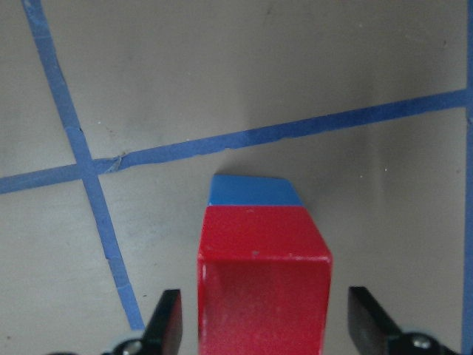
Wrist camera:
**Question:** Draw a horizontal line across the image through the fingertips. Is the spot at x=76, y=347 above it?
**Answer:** no

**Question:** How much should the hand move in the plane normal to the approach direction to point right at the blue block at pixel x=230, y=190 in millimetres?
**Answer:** 16 to the left, 48 up

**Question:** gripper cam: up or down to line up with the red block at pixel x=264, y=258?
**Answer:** up

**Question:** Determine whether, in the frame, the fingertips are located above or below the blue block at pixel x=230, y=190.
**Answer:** below

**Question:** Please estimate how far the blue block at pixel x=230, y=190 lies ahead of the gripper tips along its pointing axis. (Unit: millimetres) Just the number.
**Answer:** 31

